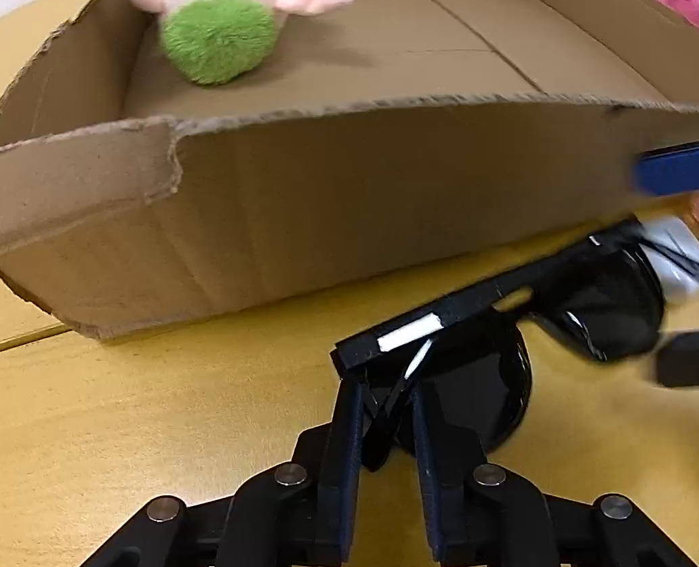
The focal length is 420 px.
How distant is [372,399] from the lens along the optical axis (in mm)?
119

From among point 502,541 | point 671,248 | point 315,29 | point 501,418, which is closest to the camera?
point 502,541

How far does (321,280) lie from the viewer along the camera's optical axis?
13.9 centimetres

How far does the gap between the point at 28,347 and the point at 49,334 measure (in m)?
0.01

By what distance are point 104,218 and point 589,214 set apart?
179mm

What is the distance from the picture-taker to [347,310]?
148 mm

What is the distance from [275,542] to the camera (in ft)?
0.20

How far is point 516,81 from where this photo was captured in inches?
9.38

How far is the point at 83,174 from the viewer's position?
0.07 m

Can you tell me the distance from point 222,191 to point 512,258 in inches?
4.87

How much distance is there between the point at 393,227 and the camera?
0.393 feet

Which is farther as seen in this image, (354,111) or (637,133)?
(637,133)

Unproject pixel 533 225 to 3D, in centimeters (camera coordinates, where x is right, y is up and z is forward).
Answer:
(7.2, 2.3, 15.2)

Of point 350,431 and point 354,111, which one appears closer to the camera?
point 354,111

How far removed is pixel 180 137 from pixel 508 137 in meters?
0.07

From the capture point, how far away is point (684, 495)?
10.4 centimetres

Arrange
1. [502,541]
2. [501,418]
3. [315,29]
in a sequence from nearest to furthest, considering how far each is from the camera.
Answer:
[502,541]
[501,418]
[315,29]

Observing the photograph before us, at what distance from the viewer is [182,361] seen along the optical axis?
135 mm

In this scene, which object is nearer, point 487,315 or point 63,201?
point 63,201

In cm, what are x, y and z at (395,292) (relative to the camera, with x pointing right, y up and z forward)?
(1.7, -0.3, 15.2)

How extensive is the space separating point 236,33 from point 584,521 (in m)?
0.24

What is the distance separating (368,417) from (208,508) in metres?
0.06

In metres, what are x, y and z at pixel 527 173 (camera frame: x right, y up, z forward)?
(0.053, 0.033, 0.113)
